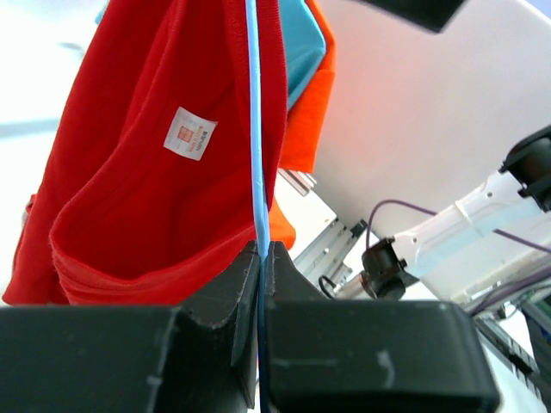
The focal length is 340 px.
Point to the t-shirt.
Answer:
[129,198]

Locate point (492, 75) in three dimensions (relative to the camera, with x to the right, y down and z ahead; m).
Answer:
(0.409, -0.258, 0.632)

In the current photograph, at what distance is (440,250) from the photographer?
19.39 inches

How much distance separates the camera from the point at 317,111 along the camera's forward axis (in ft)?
1.49

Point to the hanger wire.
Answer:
(252, 129)

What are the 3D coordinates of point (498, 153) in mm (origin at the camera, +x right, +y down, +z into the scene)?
(456, -118, 686)

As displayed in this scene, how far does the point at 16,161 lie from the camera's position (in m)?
0.46

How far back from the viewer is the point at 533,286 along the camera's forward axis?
68.6cm

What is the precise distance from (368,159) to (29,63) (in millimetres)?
704

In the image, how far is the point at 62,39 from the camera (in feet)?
2.25

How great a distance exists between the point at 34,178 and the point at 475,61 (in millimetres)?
771

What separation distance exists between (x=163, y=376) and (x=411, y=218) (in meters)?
0.86

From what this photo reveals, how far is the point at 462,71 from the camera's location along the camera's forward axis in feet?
2.13

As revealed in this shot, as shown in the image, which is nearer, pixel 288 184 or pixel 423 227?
pixel 423 227

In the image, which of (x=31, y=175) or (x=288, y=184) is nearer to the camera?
(x=31, y=175)

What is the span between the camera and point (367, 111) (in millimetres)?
756

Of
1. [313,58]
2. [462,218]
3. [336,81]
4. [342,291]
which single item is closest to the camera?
[313,58]

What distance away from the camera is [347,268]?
0.74 metres

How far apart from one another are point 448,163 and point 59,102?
30.43 inches
